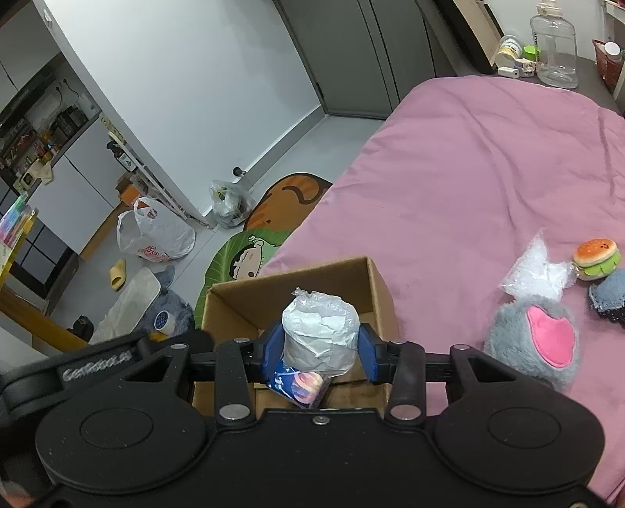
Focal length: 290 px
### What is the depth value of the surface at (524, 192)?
approximately 27.8 centimeters

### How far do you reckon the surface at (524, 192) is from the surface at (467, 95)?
approximately 24.5 centimeters

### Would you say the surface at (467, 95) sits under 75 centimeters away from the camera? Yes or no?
yes

